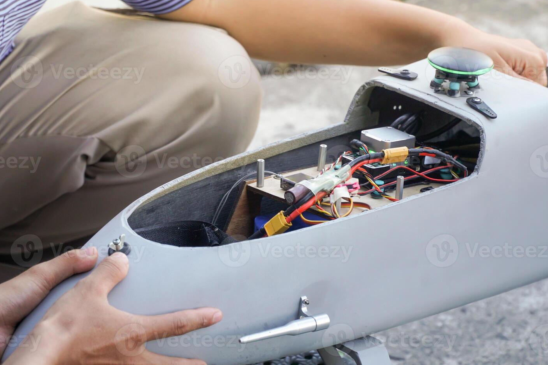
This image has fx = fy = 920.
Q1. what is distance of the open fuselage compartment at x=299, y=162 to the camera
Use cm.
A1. 104.1 cm.

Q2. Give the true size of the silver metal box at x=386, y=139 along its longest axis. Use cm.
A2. 6.0 cm.

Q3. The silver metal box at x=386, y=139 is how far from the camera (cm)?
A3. 99.3 cm.

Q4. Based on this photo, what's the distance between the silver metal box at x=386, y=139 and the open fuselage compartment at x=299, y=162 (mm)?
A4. 110 mm.

